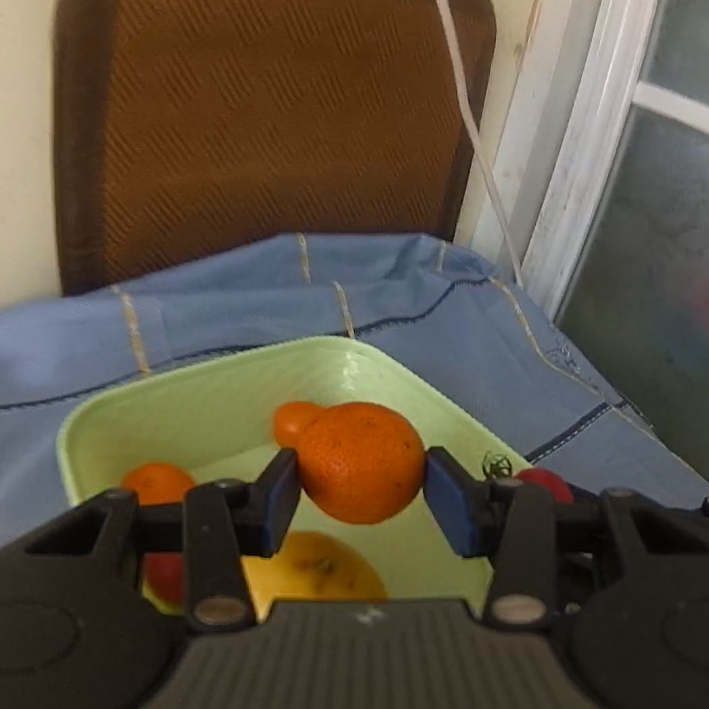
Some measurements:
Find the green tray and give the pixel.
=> [100, 419]
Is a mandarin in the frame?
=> yes
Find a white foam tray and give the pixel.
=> can't see any white foam tray
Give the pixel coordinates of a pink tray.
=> not in the image
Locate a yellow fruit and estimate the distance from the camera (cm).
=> [316, 574], 14.3 centimeters
